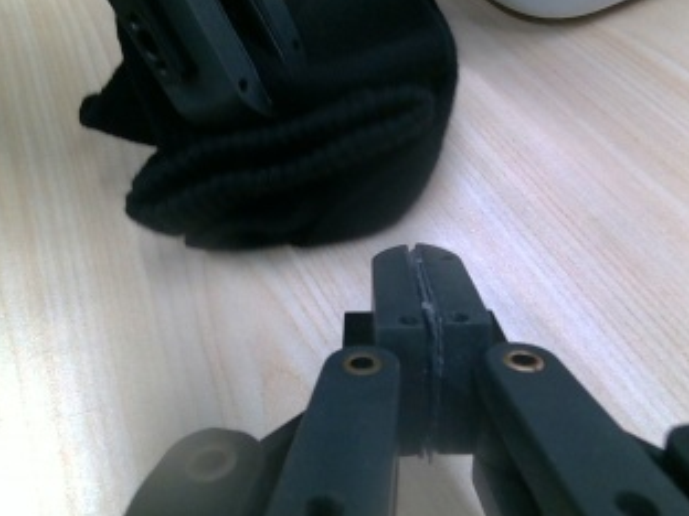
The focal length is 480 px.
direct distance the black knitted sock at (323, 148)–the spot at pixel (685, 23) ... 14.0cm
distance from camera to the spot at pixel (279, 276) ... 12.9cm
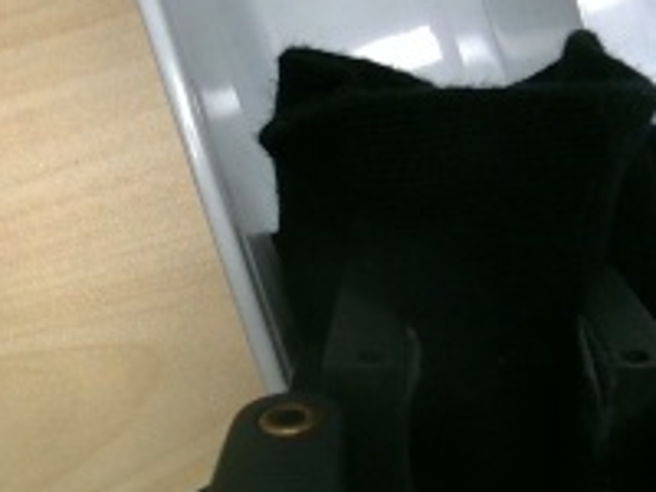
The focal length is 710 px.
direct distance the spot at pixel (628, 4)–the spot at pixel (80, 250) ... 14.2cm
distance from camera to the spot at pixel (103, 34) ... 17.0cm
